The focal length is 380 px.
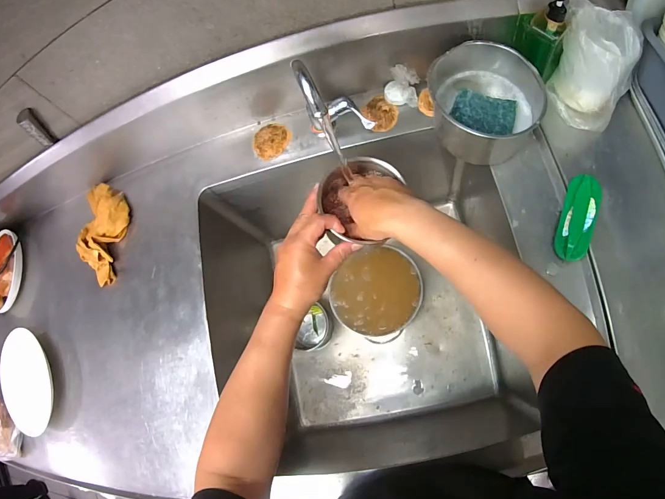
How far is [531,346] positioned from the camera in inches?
12.50

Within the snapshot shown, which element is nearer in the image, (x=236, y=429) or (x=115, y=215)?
(x=236, y=429)

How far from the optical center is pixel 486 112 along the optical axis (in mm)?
510

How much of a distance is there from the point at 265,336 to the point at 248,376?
0.171 ft

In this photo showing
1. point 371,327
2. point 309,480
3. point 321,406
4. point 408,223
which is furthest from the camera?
point 309,480

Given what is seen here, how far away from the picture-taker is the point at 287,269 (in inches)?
17.93

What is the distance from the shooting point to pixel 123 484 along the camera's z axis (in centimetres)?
54.3

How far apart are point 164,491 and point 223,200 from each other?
58.6cm

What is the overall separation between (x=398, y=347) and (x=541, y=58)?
694 millimetres

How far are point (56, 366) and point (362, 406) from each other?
735mm

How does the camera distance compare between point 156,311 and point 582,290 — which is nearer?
point 582,290

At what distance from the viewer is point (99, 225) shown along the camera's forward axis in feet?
2.15

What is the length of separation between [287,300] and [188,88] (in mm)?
385

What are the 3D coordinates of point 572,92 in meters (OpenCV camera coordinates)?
(0.384, -0.252, 0.472)

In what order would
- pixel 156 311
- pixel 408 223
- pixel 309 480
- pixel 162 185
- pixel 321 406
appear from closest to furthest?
pixel 408 223, pixel 156 311, pixel 162 185, pixel 321 406, pixel 309 480

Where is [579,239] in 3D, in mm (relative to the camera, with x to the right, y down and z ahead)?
(346, -13, 443)

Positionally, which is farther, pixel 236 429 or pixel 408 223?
pixel 408 223

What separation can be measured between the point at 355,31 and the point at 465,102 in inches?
7.89

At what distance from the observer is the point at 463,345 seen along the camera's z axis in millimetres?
831

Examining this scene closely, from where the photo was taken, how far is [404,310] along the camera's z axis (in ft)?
2.58

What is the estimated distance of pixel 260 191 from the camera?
29.50 inches

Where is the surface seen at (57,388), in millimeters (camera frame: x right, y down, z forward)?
(-631, 316, 637)

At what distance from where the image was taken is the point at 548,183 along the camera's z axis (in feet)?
1.72
